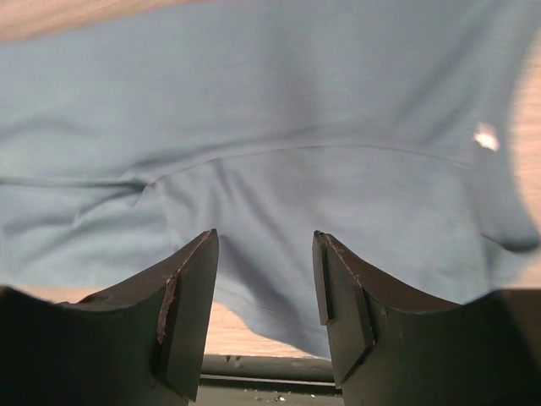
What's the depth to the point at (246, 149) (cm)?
25.1
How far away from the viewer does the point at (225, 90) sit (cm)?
24.1
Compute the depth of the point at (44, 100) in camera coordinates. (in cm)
28.0
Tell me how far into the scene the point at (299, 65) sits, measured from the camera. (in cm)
22.4
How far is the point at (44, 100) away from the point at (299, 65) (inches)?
8.7
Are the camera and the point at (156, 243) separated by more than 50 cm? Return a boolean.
false
